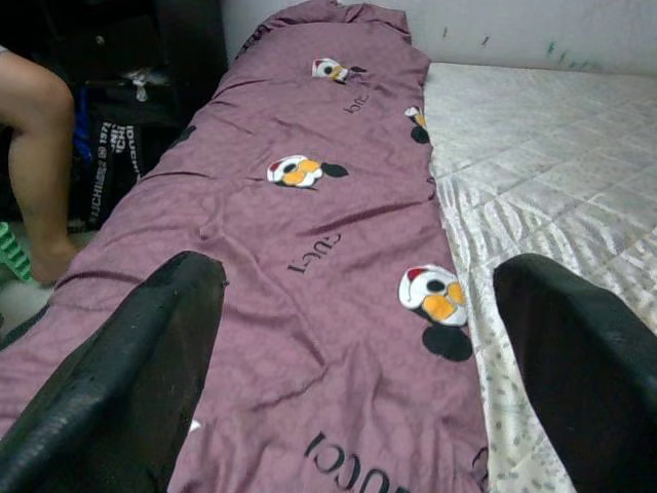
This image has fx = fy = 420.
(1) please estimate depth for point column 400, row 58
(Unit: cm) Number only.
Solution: 108.7
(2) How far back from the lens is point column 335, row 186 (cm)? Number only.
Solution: 67.2
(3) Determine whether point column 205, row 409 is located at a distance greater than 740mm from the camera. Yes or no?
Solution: No
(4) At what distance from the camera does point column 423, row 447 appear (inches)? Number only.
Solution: 11.9
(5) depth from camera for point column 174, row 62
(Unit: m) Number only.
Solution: 1.069
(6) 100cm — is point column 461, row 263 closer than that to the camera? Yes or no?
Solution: Yes
